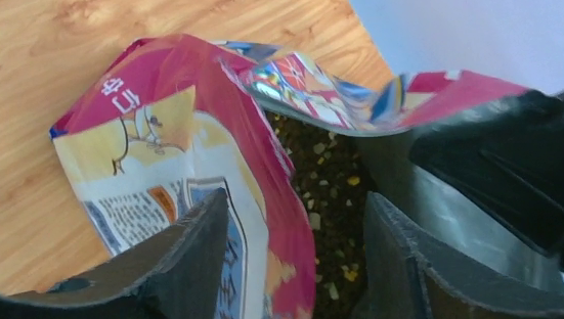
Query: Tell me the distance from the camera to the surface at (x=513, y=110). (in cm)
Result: 18.4
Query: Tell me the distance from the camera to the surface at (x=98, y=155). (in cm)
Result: 25.3
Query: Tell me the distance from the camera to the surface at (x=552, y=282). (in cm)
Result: 20.5
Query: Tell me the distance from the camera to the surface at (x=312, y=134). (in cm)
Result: 39.3
